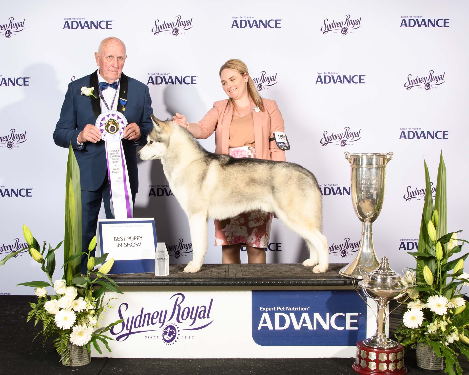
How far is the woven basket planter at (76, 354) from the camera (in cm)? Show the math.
Endpoints: (66, 362), (89, 362)
Real size ≈ 16.4 cm
Apparent size = 89 - 66 = 23 px
Focal length ≈ 410 px
Depth = focal length × real size / apparent size = 410 × 16.4 / 23 = 292.3 cm
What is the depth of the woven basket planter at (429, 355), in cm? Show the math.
Endpoints: (416, 358), (444, 358)
Real size ≈ 18.7 cm
Apparent size = 444 - 416 = 28 px
Depth = focal length × real size / apparent size = 410 × 18.7 / 28 = 273.8 cm
